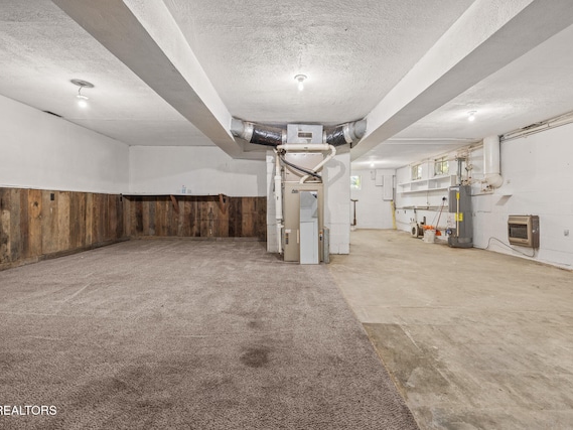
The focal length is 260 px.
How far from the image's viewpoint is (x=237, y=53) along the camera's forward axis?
2.64 meters

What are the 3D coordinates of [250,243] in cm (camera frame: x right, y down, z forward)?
(-92, 72, 665)

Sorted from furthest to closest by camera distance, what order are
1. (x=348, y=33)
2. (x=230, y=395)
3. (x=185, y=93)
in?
(x=185, y=93) > (x=348, y=33) > (x=230, y=395)

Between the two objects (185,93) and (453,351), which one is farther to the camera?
(185,93)

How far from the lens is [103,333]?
6.13 feet

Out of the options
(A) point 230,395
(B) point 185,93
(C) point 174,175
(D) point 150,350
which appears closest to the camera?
(A) point 230,395

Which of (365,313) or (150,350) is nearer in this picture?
(150,350)

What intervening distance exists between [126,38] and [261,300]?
244 centimetres

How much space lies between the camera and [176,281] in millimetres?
3187

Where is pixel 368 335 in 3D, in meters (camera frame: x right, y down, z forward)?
(0.59, 0.88, 1.88)

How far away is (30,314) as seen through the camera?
7.19ft

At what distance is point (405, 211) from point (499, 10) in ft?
27.5

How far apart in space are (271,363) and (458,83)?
3076 mm

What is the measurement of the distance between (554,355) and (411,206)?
786 cm

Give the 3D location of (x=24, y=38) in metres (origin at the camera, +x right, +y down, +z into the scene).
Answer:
(-2.44, -1.64, 2.43)

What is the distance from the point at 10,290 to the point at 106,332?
6.40 ft

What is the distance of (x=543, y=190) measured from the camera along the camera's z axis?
4.50 m

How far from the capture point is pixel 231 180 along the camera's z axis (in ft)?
23.1

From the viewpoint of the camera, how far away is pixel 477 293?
285 centimetres

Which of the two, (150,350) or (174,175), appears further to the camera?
(174,175)

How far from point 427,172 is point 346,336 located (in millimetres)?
7875

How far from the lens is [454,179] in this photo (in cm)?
669

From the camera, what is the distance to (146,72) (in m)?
2.46
